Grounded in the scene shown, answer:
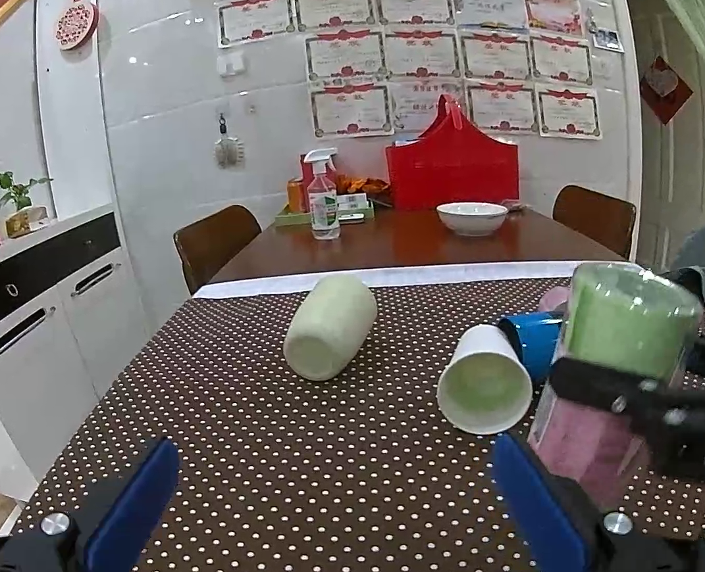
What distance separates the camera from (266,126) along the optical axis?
4.484 ft

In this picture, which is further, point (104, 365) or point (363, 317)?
point (104, 365)

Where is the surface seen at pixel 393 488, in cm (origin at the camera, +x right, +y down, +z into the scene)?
(3.0, 14.1, 25.6)

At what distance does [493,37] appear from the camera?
122.2cm

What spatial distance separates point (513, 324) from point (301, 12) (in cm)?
138.8

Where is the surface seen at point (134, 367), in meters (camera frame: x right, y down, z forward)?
(-0.263, 0.094, 0.432)

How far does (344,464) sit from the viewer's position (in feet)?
0.927

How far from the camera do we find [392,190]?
1291mm

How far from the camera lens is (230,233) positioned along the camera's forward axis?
42.98 inches

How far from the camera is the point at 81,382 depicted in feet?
3.739

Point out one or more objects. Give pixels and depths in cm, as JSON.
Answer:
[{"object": "spray bottle", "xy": [325, 196], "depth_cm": 94.0}, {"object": "pale green cup", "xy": [332, 338], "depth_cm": 36.7}, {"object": "white paper cup", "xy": [484, 378], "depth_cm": 31.2}, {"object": "white bowl", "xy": [470, 216], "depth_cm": 86.3}]

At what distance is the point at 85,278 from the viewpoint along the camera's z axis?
4.054ft

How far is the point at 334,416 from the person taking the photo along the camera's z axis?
33.8cm

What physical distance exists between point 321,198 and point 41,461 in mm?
1129

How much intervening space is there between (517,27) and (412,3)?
0.398m

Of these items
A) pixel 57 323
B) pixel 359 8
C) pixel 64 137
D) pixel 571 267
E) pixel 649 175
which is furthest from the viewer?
pixel 649 175

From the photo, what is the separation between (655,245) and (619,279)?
8.709 ft

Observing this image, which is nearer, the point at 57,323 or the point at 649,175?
the point at 57,323
